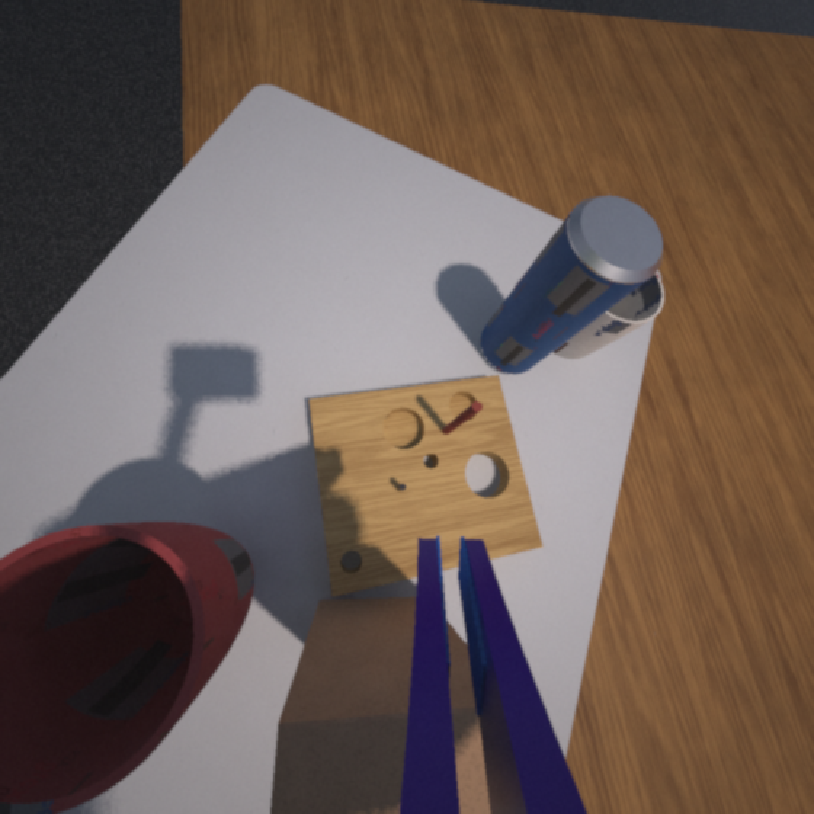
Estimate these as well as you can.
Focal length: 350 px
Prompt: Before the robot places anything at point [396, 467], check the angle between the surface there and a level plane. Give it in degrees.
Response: approx. 0 deg

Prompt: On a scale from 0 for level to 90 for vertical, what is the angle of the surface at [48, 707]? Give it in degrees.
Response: approx. 88 deg

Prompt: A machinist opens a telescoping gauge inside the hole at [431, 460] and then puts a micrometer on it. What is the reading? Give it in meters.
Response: approx. 0.011 m

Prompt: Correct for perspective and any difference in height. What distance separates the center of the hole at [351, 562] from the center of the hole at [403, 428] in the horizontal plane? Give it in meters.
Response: approx. 0.095 m

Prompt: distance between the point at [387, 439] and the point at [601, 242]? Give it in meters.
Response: approx. 0.175 m

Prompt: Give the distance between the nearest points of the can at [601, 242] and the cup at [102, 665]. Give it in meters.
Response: approx. 0.213 m

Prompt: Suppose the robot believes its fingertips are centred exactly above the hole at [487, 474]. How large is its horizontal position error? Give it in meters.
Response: approx. 0.076 m

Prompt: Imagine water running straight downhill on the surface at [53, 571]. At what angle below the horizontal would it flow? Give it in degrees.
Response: approx. 89 deg

